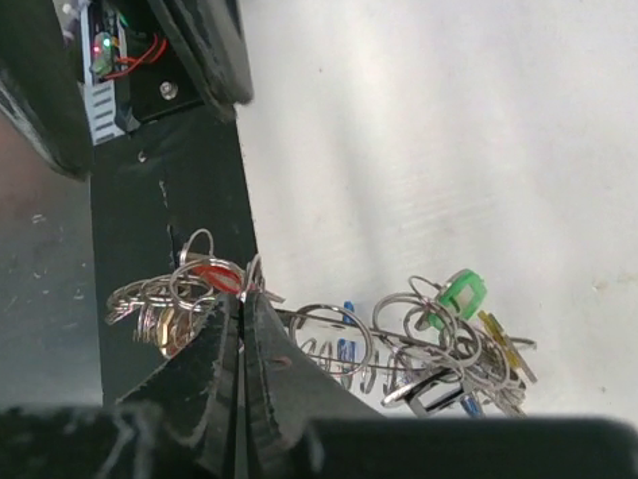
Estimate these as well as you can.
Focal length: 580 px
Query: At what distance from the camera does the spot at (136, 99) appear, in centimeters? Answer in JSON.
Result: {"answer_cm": 44.4}
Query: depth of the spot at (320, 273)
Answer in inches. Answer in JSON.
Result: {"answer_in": 14.7}
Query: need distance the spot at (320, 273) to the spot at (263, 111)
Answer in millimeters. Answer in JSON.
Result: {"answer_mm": 128}
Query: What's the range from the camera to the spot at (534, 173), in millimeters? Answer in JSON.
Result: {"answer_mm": 360}
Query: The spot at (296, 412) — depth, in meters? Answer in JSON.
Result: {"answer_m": 0.075}
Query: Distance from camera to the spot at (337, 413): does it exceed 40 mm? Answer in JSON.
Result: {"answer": true}
